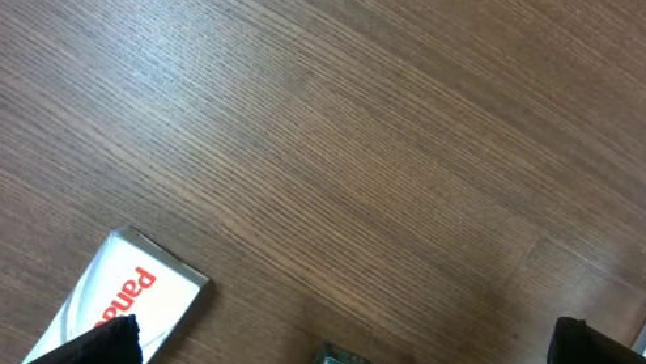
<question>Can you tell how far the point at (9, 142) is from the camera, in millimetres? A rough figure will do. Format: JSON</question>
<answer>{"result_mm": 225}</answer>
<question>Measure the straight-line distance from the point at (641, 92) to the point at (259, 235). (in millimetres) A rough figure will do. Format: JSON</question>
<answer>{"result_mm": 243}</answer>
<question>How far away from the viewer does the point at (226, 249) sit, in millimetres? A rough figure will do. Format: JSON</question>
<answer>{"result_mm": 232}</answer>
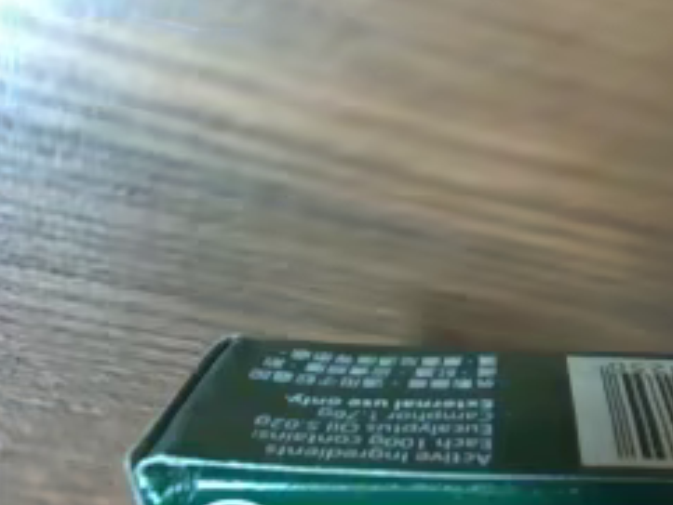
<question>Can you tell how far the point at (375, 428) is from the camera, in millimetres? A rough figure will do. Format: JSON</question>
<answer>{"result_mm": 66}</answer>
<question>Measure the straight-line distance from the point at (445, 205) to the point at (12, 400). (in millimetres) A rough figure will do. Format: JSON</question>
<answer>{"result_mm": 65}</answer>
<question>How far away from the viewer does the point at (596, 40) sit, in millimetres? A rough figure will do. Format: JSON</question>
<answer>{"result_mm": 119}</answer>
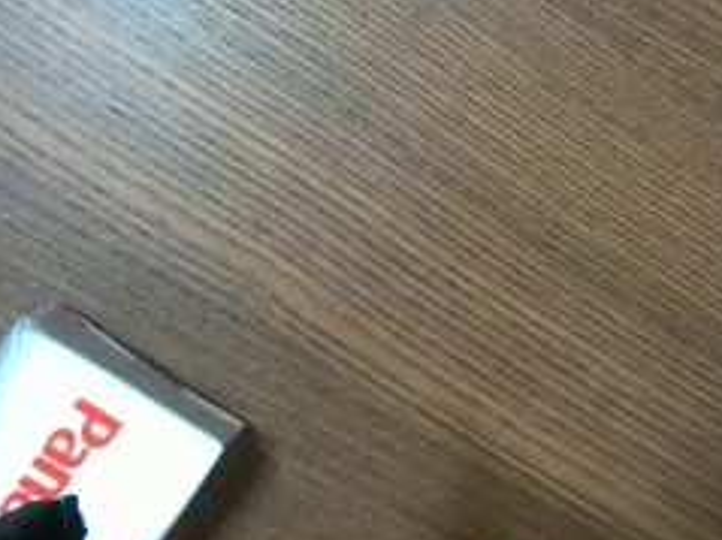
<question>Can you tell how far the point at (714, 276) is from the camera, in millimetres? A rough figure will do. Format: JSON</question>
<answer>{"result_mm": 230}</answer>
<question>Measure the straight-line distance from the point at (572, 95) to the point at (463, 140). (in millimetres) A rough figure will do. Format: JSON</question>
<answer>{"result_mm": 28}</answer>
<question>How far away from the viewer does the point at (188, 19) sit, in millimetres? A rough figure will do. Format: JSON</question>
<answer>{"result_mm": 236}</answer>
